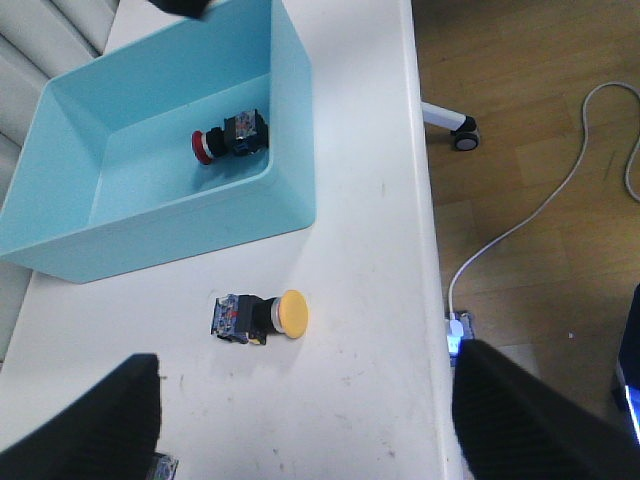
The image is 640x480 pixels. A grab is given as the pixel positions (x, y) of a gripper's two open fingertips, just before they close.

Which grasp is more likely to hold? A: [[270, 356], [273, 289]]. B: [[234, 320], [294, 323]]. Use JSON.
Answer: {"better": "A", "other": "too_narrow"}

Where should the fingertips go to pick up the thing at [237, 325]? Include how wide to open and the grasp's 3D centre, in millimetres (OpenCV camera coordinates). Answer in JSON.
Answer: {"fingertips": [[259, 357], [267, 288]], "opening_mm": 59, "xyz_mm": [-49, 88, 418]}

